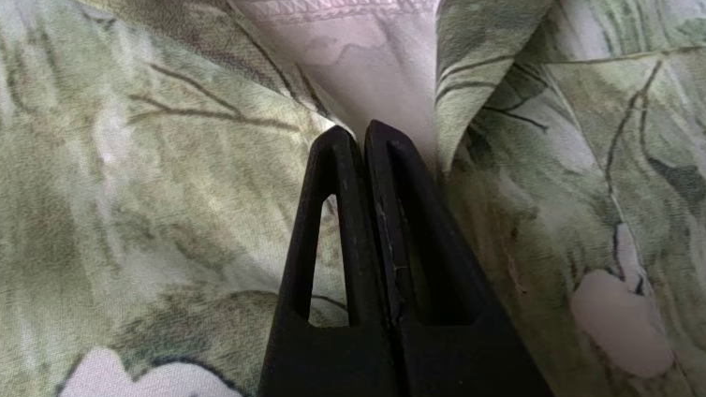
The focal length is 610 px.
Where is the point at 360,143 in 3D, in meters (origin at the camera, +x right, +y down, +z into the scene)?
(0.001, -0.013, 0.139)

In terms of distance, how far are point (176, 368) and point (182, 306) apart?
0.012 metres

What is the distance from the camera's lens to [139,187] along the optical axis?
0.126 metres

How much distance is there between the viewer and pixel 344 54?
0.154 meters

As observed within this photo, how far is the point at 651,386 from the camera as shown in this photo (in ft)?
0.451

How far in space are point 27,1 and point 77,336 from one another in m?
0.078

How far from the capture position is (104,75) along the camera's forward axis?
0.432 ft

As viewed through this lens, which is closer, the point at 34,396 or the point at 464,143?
the point at 34,396

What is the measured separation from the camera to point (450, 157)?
14.1cm

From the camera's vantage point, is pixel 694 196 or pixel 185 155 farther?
pixel 694 196

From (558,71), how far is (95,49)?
0.406ft

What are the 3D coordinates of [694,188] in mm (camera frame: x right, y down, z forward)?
(91, -3, 170)

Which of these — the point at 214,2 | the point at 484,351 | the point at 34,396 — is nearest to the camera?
the point at 484,351

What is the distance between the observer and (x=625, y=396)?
134 mm

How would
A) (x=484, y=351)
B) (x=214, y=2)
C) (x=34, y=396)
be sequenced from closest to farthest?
(x=484, y=351) → (x=34, y=396) → (x=214, y=2)

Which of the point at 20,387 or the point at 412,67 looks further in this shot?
the point at 412,67

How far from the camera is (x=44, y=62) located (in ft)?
0.425

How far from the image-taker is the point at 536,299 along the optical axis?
0.458 ft

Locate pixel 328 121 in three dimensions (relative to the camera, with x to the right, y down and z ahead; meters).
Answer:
(-0.006, -0.018, 0.137)

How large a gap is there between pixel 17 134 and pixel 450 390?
0.103 meters

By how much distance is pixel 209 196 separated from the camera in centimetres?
12.9

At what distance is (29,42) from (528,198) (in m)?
0.123

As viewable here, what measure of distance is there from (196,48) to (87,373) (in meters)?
0.073
